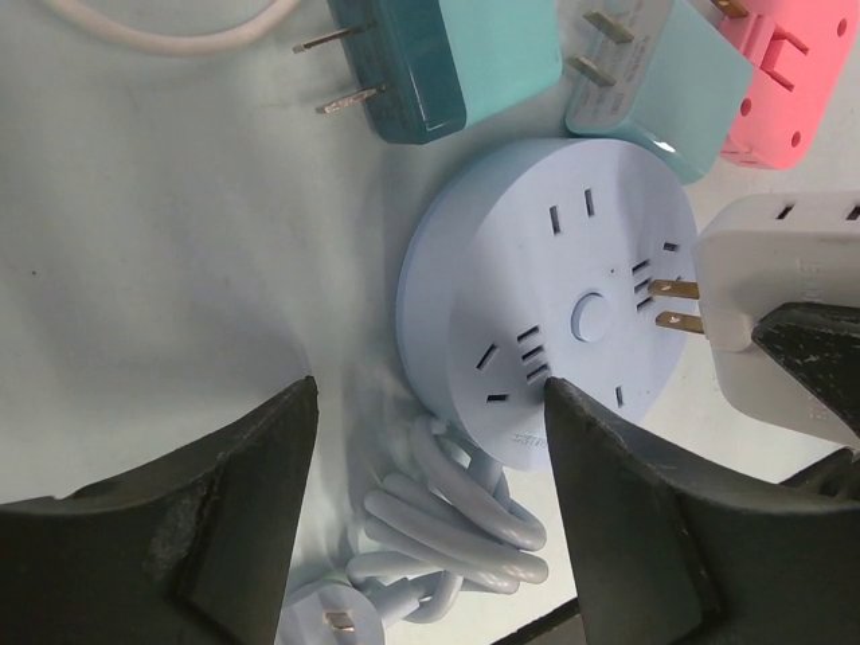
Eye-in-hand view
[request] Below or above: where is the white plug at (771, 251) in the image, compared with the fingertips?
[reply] above
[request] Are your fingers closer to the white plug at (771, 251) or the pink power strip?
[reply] white plug
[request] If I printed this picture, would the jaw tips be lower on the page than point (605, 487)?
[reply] no
